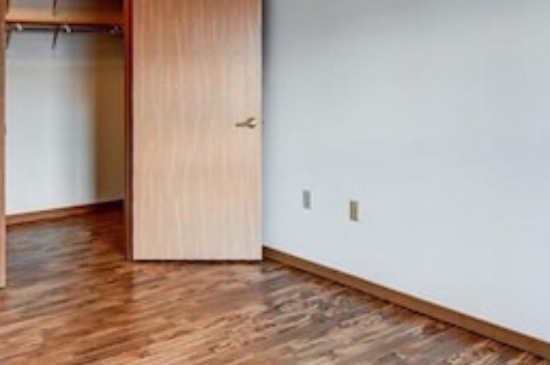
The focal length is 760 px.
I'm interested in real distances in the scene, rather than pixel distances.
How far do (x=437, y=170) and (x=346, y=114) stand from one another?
757 mm

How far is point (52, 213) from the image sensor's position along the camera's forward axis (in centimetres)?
662

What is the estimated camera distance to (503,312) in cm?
379

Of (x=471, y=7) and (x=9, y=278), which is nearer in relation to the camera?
(x=471, y=7)

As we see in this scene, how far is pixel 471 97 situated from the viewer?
3.87 m

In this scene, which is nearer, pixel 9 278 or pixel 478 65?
pixel 478 65

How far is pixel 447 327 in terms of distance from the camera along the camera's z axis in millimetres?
3979

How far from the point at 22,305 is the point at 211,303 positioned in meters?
1.04

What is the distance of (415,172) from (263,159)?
1378 mm

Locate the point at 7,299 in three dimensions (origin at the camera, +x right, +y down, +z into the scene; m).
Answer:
(-1.52, 0.67, 4.21)

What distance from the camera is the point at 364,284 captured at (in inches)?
179

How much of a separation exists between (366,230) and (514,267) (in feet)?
3.28

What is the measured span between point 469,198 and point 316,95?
1.31 metres

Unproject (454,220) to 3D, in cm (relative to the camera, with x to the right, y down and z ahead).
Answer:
(91, 20, 399)

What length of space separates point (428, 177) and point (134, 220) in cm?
203

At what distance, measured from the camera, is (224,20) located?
16.6 ft

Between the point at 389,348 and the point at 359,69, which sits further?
the point at 359,69

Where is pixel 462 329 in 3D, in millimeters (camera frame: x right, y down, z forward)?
(945, 749, 3947)

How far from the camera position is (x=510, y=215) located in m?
3.72

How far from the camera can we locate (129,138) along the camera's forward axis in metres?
5.06

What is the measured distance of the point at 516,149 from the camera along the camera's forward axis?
3.68 metres
